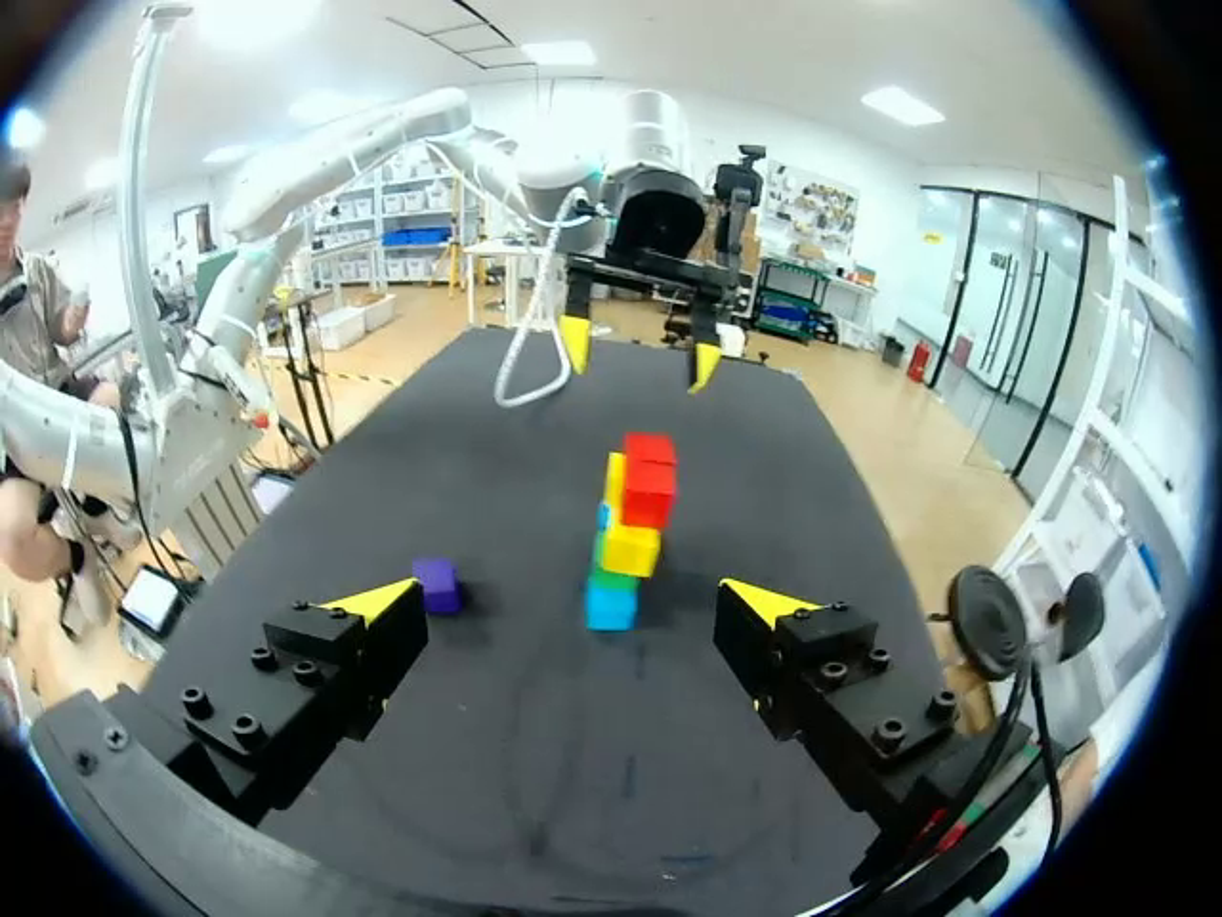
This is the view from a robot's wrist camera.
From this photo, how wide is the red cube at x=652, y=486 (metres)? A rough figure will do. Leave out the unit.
0.03
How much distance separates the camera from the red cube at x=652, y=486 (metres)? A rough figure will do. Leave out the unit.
0.24
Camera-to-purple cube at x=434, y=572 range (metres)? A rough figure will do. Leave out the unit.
0.27
